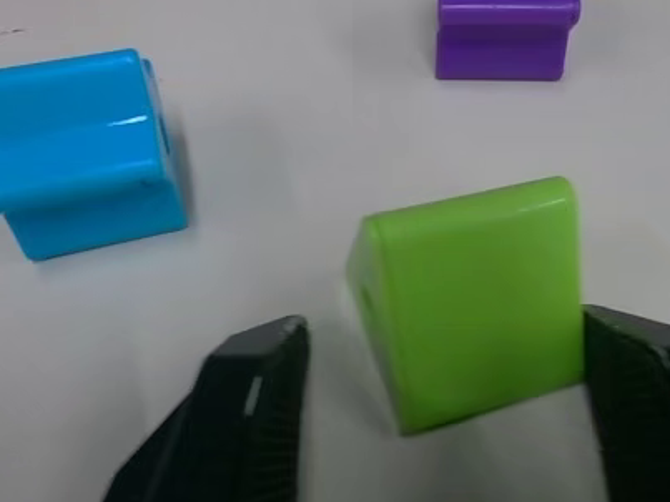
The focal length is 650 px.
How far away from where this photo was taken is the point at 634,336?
3.34 inches

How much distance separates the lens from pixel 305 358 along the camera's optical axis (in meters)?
0.10

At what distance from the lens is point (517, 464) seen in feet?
0.30

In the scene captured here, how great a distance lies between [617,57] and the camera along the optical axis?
0.16 metres

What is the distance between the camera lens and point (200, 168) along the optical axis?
0.452 ft

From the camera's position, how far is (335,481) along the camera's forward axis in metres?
0.09

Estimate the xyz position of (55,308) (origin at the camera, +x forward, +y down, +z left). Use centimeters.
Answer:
(11.4, 1.0, 4.8)

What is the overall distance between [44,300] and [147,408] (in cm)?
3.2

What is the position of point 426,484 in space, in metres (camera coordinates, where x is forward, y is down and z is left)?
(0.090, 0.033, -0.013)

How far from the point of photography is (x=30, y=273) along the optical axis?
121 millimetres

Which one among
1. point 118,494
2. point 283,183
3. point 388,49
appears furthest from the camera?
point 388,49

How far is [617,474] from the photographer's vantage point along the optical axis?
0.277ft

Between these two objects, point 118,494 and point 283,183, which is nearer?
point 118,494

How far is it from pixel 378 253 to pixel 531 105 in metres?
0.08

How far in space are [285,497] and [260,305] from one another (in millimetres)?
34

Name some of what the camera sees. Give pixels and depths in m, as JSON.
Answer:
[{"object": "blue cube", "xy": [68, 152], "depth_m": 0.115}, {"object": "little cube", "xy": [471, 301], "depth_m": 0.090}]

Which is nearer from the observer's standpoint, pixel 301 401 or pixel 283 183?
pixel 301 401
